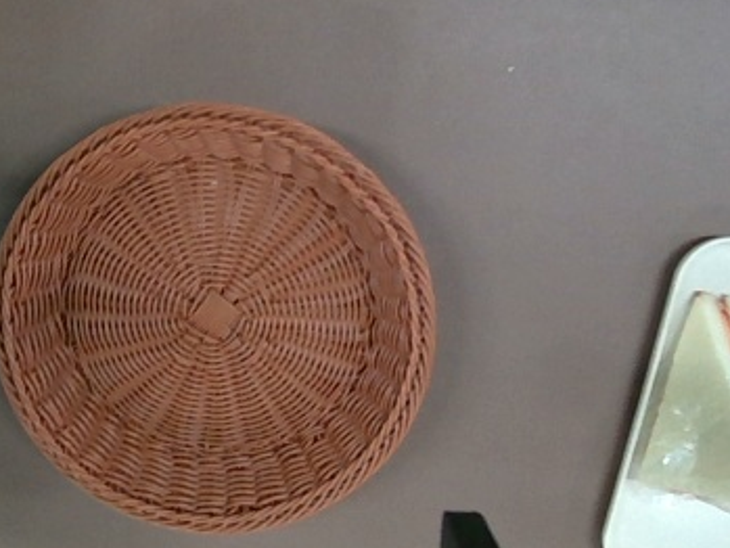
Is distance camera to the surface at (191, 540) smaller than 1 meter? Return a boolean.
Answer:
True
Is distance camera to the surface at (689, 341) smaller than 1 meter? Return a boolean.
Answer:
True
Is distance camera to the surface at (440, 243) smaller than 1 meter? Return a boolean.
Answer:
True
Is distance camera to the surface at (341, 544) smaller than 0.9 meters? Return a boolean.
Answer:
True
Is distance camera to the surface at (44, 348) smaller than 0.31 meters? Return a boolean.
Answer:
False
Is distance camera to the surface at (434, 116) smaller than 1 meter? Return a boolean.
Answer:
True
